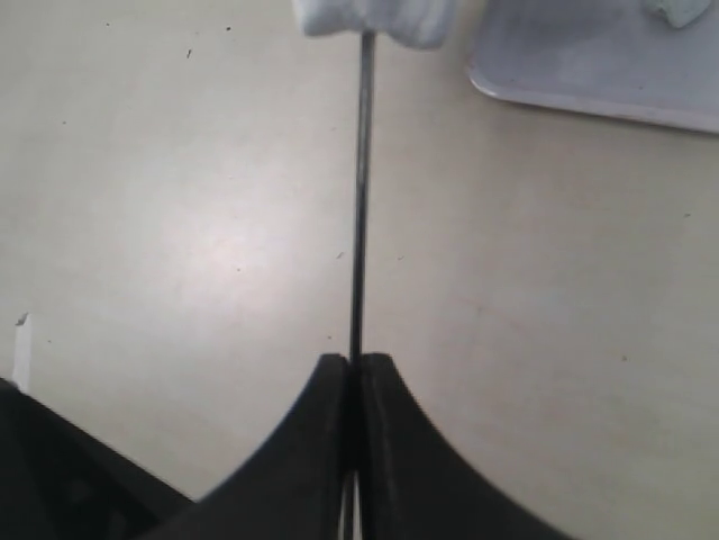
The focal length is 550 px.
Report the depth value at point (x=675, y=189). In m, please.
0.257 meters
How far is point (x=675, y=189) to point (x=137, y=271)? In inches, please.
13.8 inches
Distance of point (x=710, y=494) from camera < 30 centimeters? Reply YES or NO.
YES
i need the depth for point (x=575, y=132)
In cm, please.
28.9 centimeters
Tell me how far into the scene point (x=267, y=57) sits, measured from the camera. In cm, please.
42.1 centimeters
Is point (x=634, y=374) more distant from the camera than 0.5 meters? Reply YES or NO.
NO
